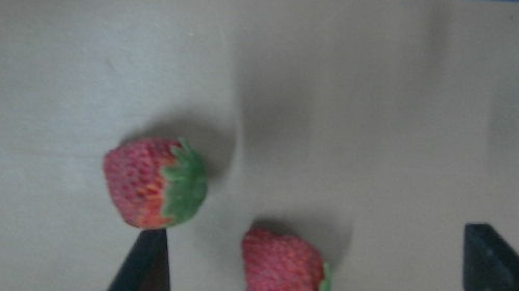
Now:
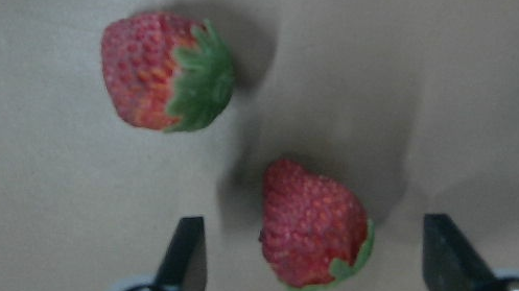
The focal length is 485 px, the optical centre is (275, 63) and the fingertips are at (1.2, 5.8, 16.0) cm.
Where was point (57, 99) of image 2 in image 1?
[70, 214]
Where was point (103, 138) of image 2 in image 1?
[111, 237]
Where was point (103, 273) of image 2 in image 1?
out of view
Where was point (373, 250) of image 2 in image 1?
[332, 286]
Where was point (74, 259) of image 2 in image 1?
out of view
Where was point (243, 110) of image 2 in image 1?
[217, 194]
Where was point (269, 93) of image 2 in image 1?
[235, 178]
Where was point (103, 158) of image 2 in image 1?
[113, 253]
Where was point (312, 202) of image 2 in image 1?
[280, 258]
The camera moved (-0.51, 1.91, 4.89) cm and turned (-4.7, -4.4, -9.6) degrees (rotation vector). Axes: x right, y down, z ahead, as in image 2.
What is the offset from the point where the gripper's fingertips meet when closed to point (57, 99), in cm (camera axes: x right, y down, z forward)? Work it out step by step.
Same point in image 1: (70, 214)
Lens distortion: small
Corrected for the turn = (70, 214) rotated by (4.7, 4.4, 9.6) degrees = (98, 137)
Shift in x = 98 - 57 = 41 px
Pixels from centre = 98 - 275 = -177 px
Depth = (focal length * move right - pixels from centre * move ahead) / shift = (485 * (-0.51) - (-177) * 4.89) / 41 = (-247.35 - (-865.53)) / 41 = 618.18 / 41 = 15.1 cm
Right of the camera = (x - centre x) * depth / focal length = (57 - 275) * 15.1 / 485 = -6.8 cm
Down from the camera = (y - centre y) * depth / focal length = (99 - 63) * 15.1 / 485 = 1.1 cm
From the fingertips = (right, down, depth) - fingertips = (-6.8, 1.1, 15.1) - (1.2, 5.8, 16.0) = (-8.0, -4.7, -0.9) cm
Between the fingers? no
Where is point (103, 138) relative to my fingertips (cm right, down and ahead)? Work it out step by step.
Same point in image 1: (111, 237)
Lens distortion: small
Corrected for the turn = (111, 237) rotated by (4.7, 4.4, 9.6) degrees = (133, 165)
Shift in x = 133 - 103 = 30 px
Pixels from centre = 133 - 275 = -142 px
Depth = (focal length * move right - pixels from centre * move ahead) / shift = (485 * (-0.51) - (-142) * 4.89) / 30 = (-247.35 - (-694.38)) / 30 = 447.03 / 30 = 14.9 cm
Right of the camera = (x - centre x) * depth / focal length = (103 - 275) * 14.9 / 485 = -5.3 cm
Down from the camera = (y - centre y) * depth / focal length = (138 - 63) * 14.9 / 485 = 2.3 cm
From the fingertips = (right, down, depth) - fingertips = (-5.3, 2.3, 14.9) - (1.2, 5.8, 16.0) = (-6.5, -3.5, -1.1) cm
Between the fingers? no
